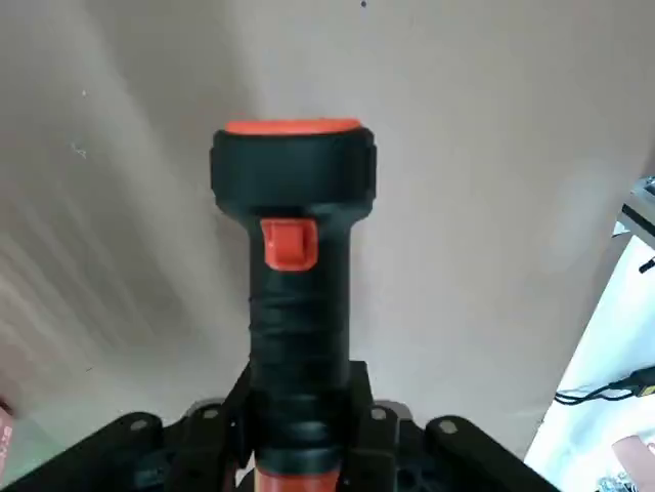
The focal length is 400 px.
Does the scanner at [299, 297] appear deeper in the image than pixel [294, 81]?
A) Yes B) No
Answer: B
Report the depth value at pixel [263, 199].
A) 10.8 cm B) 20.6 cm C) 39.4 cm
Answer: A
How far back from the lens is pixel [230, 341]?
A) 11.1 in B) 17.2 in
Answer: B
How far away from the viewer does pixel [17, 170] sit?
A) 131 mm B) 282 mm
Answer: B
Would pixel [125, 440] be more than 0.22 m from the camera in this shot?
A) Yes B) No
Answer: B
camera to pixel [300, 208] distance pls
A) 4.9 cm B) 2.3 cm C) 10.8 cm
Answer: C
